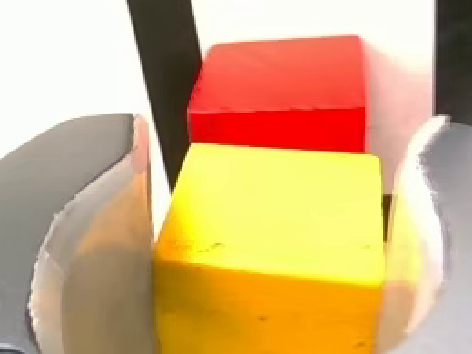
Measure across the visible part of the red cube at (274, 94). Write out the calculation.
Physical size ≈ 4.1 cm
Endpoints: (191, 94), (369, 94)
Size in the image = 369 - 191 = 178 px
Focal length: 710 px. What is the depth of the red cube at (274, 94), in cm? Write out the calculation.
Depth = focal length * physical size / size in the image = 710 * 4.1 / 178 = 16.4 cm
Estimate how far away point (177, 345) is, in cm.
12.7
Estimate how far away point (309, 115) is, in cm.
15.6
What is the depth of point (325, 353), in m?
0.12
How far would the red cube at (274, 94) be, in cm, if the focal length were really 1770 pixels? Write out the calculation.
Depth = focal length * physical size / size in the image = 1770 * 4.1 / 178 = 40.8 cm
